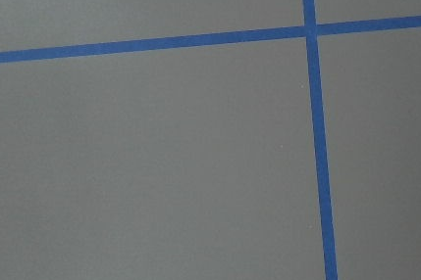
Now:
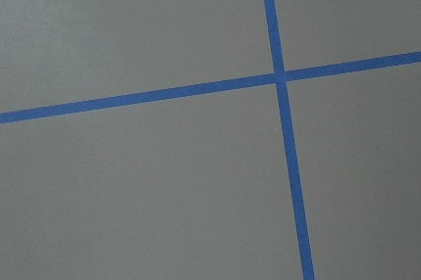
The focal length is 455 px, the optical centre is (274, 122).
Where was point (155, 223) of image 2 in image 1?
[169, 177]
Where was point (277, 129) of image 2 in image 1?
[304, 86]
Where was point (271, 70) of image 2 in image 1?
[301, 23]
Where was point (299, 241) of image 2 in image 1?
[320, 205]
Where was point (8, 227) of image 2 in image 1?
[14, 172]
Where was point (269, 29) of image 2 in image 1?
out of view
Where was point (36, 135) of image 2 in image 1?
[47, 77]
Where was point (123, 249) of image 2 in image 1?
[134, 201]
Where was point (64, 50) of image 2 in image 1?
out of view
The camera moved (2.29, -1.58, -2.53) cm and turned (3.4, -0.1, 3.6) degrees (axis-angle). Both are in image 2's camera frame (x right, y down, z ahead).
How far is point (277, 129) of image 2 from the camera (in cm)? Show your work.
Same point in image 1: (304, 86)
Lens distortion: small
Without the rotation = (304, 86) rotated by (-3.4, 0.1, -3.6) degrees = (303, 111)
Disparity in x = 303 − 277 = 26 px
Pixels from centre = 303 − 274 = 29 px
Depth = (focal length × move right − pixels from centre × move ahead) ÷ disparity = (455 × 2.29 − 29 × (-2.53)) ÷ 26 = (1041.95 − (-73.37)) ÷ 26 = 1115.32 ÷ 26 = 42.9 cm
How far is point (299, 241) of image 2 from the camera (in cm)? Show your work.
Same point in image 1: (320, 205)
Lens distortion: small
Without the rotation = (320, 205) rotated by (-3.4, 0.1, -3.6) degrees = (327, 230)
Disparity in x = 327 − 299 = 28 px
Pixels from centre = 327 − 274 = 53 px
Depth = (focal length × move right − pixels from centre × move ahead) ÷ disparity = (455 × 2.29 − 53 × (-2.53)) ÷ 28 = (1041.95 − (-134.09)) ÷ 28 = 1176.04 ÷ 28 = 42.0 cm
